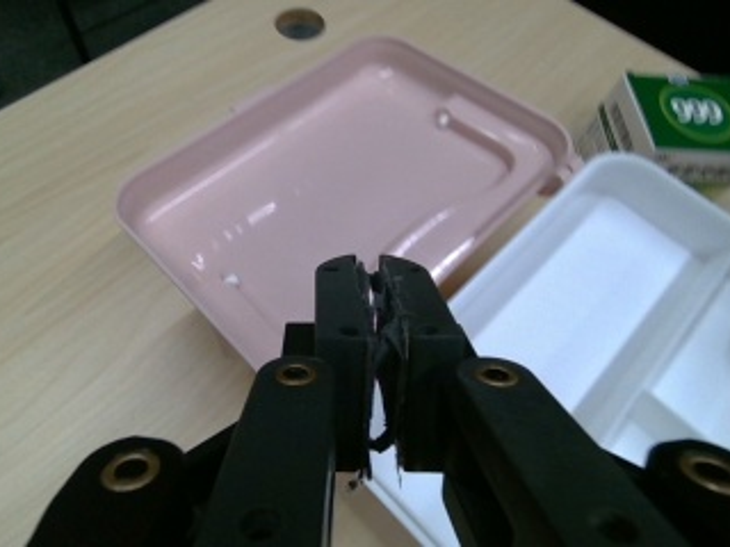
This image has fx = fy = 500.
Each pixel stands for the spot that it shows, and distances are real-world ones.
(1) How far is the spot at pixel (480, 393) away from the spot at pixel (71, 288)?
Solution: 33.6 cm
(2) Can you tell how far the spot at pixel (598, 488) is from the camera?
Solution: 5.3 cm
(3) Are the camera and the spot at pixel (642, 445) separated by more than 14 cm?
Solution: yes
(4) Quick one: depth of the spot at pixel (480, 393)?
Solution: 6.9 cm
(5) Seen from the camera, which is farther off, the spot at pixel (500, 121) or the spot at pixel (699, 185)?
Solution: the spot at pixel (699, 185)
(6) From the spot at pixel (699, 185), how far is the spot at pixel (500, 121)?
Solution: 19.3 cm
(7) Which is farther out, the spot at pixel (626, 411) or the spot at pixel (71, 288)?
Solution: the spot at pixel (71, 288)
